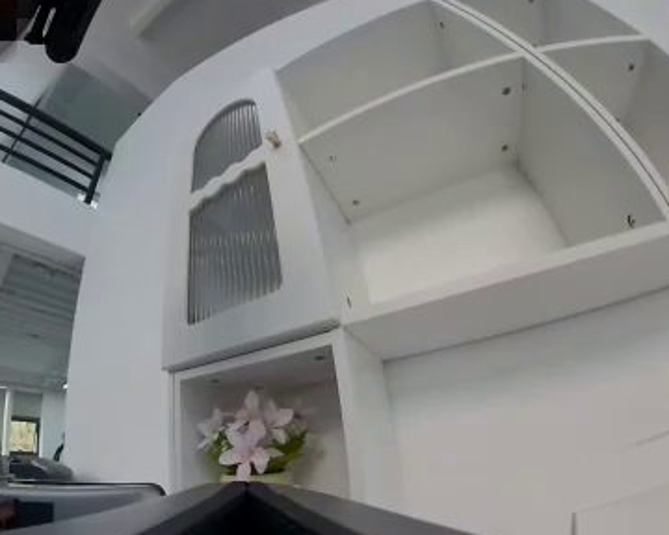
Q: Checking: how far is point (445, 342) from my camera right now?
A: That's 45.0 cm.
Q: which one closer to camera, point (367, 138) or point (32, 398)?
A: It looks like point (367, 138) is nearer.
Q: Depth of point (225, 134) from the viewer?
A: About 56.9 cm.
